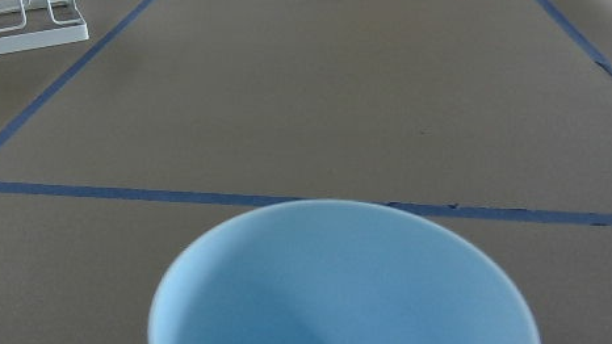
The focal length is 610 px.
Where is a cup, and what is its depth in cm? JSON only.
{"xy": [356, 294], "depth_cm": 16.7}
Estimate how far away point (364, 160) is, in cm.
34.8
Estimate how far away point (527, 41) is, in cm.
50.6
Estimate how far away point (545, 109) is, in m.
0.396
